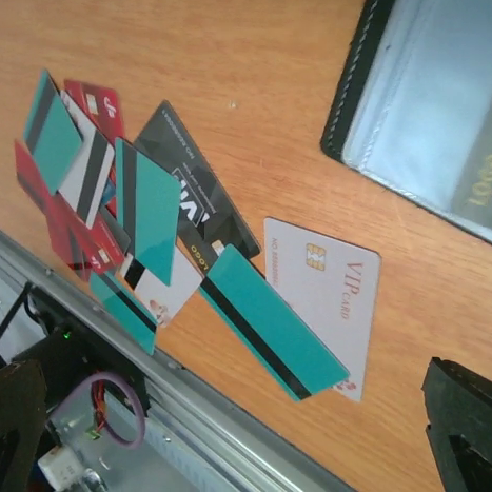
> To center the gripper on the teal striped card at column 266, row 323, go left or right?
right
> Tell me which way, left or right, the TCP should go for the white card at column 329, row 276.
right
> How much more forward travel do the fingers need to be level with the white card at column 329, row 276 in cm? Leave out the unit.
7.8
> Find the distance between the teal striped card at column 266, row 323 and the camera. In cm, please. Leave out the unit.
21.7
